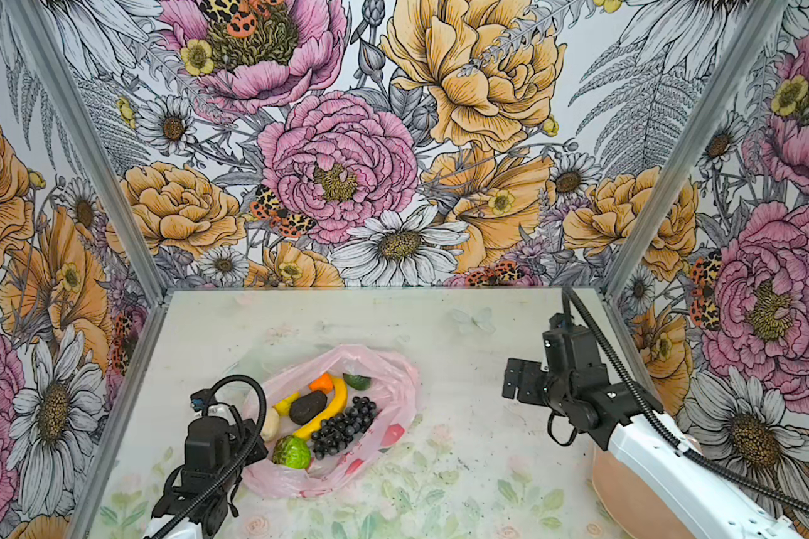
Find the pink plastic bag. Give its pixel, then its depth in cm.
(399, 394), 95.7 cm
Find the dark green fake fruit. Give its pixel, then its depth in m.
(361, 382), 1.011 m
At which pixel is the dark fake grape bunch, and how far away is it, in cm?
(333, 435), 93.0 cm
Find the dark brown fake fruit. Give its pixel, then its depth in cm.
(305, 406), 96.5 cm
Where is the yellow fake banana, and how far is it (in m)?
(341, 390), 1.018 m
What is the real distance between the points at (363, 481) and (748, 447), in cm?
68.9
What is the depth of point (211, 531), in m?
0.628
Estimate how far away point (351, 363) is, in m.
1.003
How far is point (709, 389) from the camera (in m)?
0.933
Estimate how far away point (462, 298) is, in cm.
128.5
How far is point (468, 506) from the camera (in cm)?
88.2
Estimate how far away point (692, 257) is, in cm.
97.9
